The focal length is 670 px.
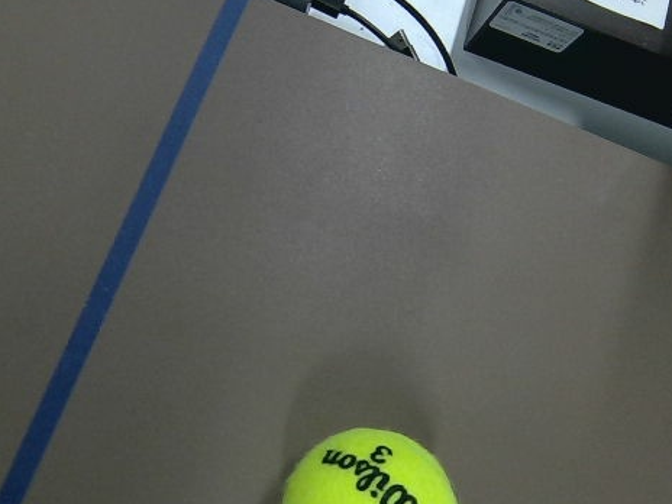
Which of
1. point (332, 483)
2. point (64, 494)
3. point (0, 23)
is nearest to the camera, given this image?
point (332, 483)

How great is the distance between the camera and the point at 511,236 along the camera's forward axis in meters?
0.32

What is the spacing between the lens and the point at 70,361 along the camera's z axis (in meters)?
0.27

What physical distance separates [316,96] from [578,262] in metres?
0.15

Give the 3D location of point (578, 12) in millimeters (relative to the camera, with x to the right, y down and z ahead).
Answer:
(140, -138, 391)

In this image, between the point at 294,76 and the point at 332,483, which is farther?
the point at 294,76

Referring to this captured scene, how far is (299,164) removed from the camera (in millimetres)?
303

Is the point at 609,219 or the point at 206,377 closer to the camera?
the point at 206,377

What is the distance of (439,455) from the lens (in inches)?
11.49

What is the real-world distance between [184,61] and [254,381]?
5.73 inches

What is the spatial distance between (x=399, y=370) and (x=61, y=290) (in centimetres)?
14.7

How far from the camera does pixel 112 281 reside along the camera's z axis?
27.8 cm

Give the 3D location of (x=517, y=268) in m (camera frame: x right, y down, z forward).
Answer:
(0.085, 0.008, 0.316)

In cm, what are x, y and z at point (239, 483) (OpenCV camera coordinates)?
(-4.0, 9.6, 27.3)

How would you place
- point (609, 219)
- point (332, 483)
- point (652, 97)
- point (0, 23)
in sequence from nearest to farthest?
point (332, 483) < point (0, 23) < point (609, 219) < point (652, 97)

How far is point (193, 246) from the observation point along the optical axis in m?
0.29

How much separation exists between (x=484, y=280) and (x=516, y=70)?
0.18 meters

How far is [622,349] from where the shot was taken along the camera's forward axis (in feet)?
1.05

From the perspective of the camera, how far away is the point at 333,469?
23.4 centimetres

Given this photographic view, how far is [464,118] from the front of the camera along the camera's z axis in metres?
0.32

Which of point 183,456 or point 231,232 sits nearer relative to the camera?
point 183,456

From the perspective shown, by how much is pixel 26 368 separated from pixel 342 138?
0.17 meters

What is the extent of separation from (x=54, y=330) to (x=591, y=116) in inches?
13.64
